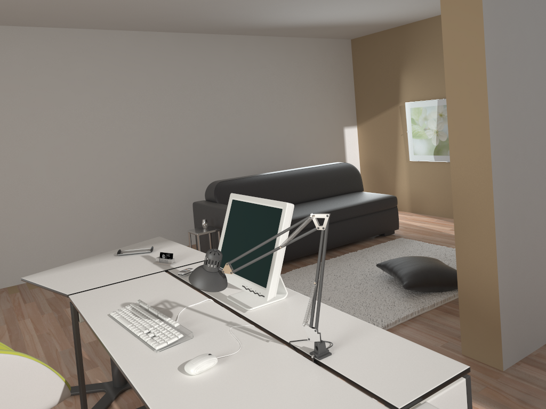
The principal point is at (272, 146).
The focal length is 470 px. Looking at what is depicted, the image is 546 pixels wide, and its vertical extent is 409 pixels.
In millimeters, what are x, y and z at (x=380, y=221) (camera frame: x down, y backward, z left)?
(864, -5380, -1232)

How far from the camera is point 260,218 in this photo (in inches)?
77.0

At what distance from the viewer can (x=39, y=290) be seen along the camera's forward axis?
4.54 m

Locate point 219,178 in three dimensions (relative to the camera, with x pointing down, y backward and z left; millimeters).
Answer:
(415, -6052, 691)

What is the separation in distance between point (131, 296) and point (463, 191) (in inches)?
72.4

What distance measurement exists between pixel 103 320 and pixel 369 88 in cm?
584

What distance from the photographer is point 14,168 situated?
4.76 meters

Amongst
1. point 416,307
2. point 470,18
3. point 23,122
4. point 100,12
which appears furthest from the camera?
point 23,122

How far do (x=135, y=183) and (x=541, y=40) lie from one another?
429 centimetres

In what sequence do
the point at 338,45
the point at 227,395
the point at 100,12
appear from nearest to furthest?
the point at 227,395, the point at 100,12, the point at 338,45

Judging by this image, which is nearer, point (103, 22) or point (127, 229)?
point (103, 22)

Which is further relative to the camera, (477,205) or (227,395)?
(477,205)

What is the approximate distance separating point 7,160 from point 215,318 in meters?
3.83

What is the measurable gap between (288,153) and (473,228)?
4165mm

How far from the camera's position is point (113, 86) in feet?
17.4

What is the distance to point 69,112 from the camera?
5.06 metres

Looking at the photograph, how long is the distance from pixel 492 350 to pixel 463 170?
100 cm

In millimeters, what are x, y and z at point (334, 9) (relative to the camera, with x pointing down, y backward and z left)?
(-1515, -5174, -679)

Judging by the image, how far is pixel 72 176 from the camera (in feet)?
16.6

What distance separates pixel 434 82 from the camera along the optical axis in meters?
6.12

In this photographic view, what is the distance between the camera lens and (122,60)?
537 cm

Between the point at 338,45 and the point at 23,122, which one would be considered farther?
the point at 338,45

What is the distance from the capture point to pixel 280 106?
21.6ft
